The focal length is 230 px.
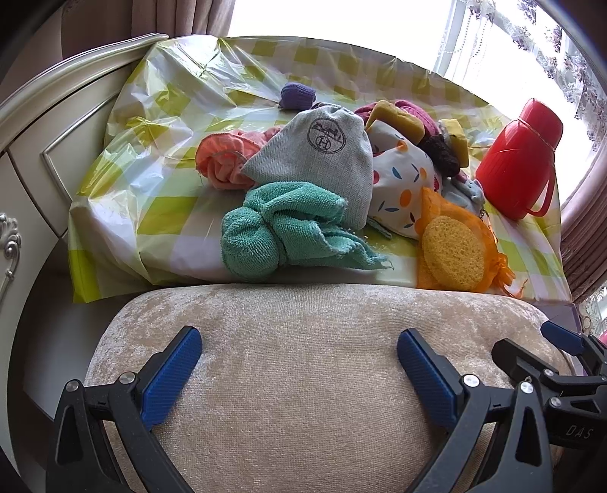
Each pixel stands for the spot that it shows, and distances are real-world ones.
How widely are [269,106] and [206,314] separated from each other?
17.04 inches

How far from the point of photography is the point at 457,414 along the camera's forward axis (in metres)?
0.052

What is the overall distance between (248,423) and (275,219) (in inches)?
4.33

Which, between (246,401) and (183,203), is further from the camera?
(183,203)

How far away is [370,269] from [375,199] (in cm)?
6.7

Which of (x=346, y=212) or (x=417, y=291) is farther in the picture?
(x=346, y=212)

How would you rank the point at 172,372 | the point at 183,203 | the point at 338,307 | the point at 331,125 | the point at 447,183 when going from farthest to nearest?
the point at 447,183 → the point at 183,203 → the point at 331,125 → the point at 338,307 → the point at 172,372

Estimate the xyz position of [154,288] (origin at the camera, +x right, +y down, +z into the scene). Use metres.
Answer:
(-0.134, 0.025, 0.185)

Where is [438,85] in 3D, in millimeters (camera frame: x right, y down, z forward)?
(392, -494, 428)

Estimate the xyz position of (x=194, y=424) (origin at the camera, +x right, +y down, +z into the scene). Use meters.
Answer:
(-0.042, 0.066, 0.070)

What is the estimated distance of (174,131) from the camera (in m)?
0.266

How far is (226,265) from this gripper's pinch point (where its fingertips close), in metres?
0.060

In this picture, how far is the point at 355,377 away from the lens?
9.1 cm

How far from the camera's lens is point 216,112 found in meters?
0.342

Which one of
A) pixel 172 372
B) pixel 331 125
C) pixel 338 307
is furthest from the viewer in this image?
pixel 331 125

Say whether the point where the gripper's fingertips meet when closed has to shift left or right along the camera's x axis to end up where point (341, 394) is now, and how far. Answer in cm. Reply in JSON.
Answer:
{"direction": "right", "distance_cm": 1.8}

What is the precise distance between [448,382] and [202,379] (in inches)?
4.04

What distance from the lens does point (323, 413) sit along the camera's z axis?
0.077 metres

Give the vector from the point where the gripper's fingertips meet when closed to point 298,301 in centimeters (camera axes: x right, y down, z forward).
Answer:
(0.0, -1.2, 0.1)

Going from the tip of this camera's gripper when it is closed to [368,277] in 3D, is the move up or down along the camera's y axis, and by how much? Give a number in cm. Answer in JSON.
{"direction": "up", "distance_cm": 2.2}

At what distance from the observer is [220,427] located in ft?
0.232

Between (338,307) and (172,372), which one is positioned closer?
(172,372)

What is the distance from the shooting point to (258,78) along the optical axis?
0.405 meters

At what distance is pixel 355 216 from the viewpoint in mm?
177

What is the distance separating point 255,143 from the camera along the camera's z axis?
0.193m

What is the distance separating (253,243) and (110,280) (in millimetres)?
168

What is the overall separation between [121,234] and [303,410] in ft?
0.660
